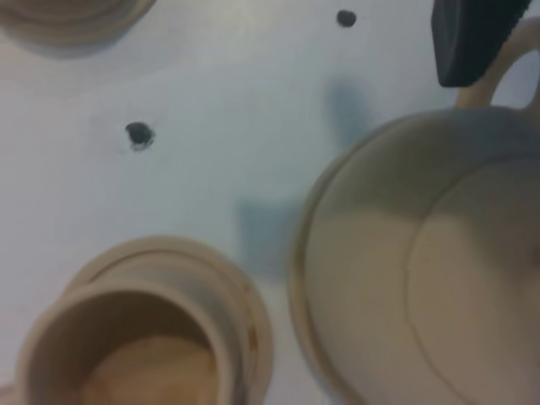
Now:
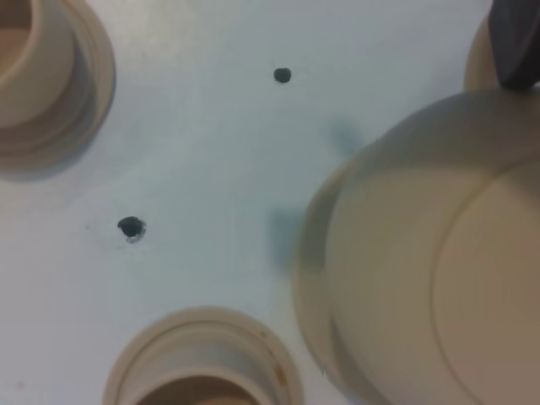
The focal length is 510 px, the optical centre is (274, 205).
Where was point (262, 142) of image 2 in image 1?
[260, 126]
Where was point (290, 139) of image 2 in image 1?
[292, 132]
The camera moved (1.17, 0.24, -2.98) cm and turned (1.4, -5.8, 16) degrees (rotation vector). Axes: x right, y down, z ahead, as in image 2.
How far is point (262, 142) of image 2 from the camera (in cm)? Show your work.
Same point in image 1: (260, 126)
Lens distortion: small
Corrected for the turn = (260, 126) rotated by (-1.4, 5.8, -16) degrees = (292, 138)
Disparity in x = 292 − 262 = 30 px
Pixels from centre = 292 − 274 = 18 px
Depth = (focal length × move right − pixels from centre × move ahead) ÷ disparity = (510 × 1.17 − 18 × (-2.98)) ÷ 30 = (596.7 − (-53.64)) ÷ 30 = 650.34 ÷ 30 = 21.7 cm
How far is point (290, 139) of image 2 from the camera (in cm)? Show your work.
Same point in image 1: (292, 132)
Lens distortion: small
Corrected for the turn = (292, 132) rotated by (-1.4, 5.8, -16) degrees = (324, 135)
Disparity in x = 324 − 290 = 34 px
Pixels from centre = 324 − 274 = 50 px
Depth = (focal length × move right − pixels from centre × move ahead) ÷ disparity = (510 × 1.17 − 50 × (-2.98)) ÷ 34 = (596.7 − (-149)) ÷ 34 = 745.7 ÷ 34 = 21.9 cm
